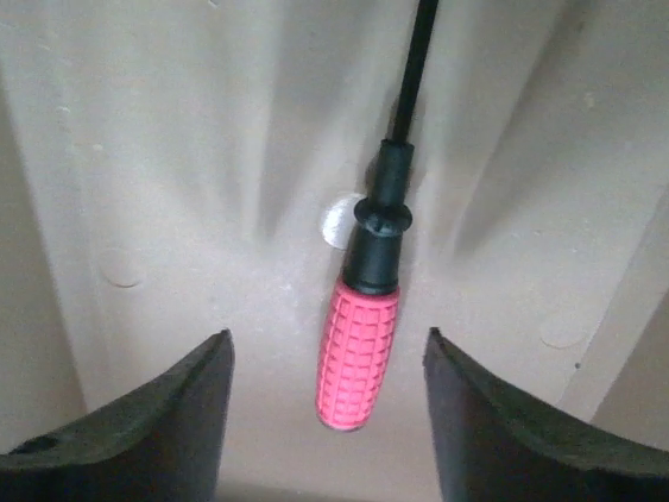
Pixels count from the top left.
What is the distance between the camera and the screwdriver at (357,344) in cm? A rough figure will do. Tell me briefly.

Depth: 15 cm.

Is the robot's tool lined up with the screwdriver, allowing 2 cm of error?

Yes

